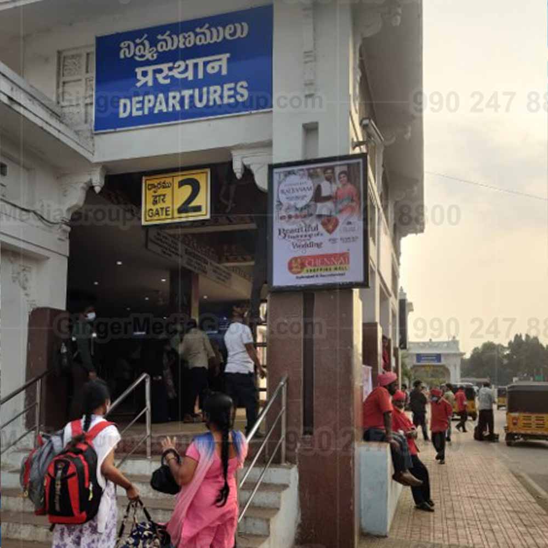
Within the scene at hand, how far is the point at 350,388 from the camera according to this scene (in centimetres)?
667

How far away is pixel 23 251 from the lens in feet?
24.9

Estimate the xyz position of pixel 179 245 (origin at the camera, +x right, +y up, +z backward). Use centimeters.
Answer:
(-186, 56, -1233)

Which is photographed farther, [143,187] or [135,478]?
[143,187]

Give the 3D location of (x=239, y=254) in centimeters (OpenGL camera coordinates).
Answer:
(-78, 44, -1408)

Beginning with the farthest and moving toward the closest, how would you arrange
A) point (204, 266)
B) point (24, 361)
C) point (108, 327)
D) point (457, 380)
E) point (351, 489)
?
point (457, 380)
point (108, 327)
point (204, 266)
point (24, 361)
point (351, 489)

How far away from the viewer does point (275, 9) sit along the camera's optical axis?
761cm

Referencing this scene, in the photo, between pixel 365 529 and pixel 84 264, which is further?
pixel 84 264

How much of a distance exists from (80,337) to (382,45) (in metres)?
5.81

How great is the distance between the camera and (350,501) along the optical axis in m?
6.45

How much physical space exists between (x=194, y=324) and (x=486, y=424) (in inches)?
498

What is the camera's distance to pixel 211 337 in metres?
13.5

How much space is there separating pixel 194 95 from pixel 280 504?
16.2 feet

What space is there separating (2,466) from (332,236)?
4.59 metres

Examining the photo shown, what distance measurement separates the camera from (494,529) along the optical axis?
24.6ft

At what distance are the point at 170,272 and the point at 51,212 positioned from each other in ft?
23.7

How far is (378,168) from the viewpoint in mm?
11477

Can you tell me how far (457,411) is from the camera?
24.4m

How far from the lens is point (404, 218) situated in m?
18.0

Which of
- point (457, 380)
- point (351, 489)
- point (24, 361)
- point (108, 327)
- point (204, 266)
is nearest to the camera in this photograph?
point (351, 489)

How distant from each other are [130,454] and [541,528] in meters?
4.98

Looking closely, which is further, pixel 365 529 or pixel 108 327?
pixel 108 327

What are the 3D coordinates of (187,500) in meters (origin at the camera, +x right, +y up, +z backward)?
(-0.52, -1.36, -3.78)
